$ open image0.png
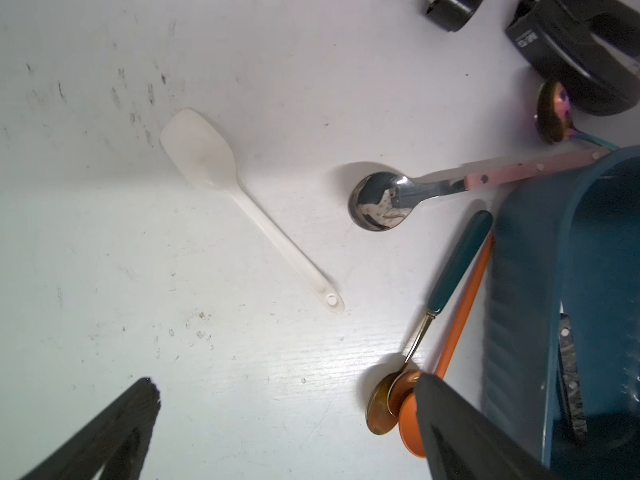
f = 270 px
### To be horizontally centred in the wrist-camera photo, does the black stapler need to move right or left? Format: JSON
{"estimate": "left"}

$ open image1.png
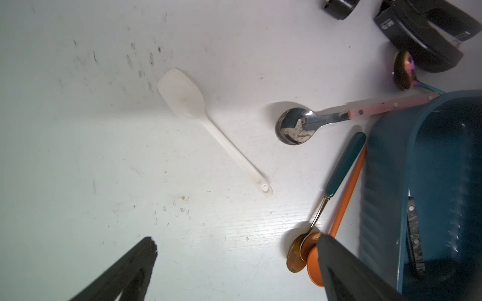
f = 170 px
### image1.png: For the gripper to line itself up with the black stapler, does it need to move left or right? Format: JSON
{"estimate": "right"}

